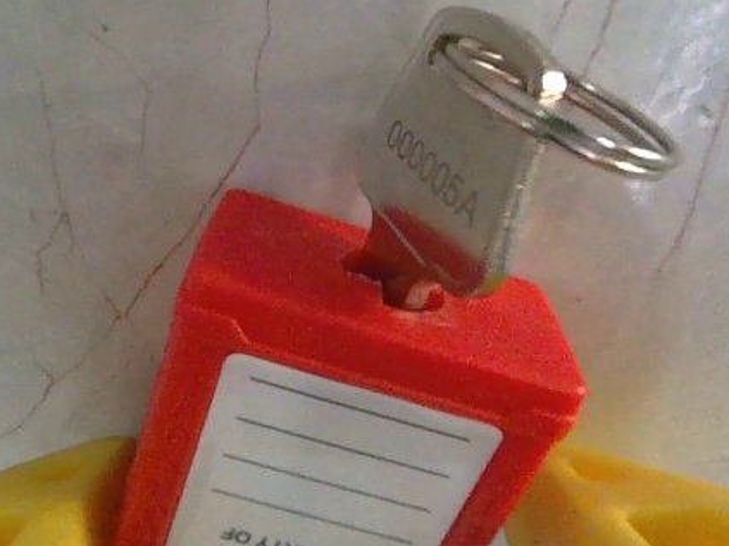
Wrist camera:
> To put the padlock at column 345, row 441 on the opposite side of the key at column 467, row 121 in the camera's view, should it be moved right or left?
right
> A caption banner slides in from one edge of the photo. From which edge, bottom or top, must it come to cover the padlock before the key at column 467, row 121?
bottom
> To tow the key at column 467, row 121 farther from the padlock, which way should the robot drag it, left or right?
right
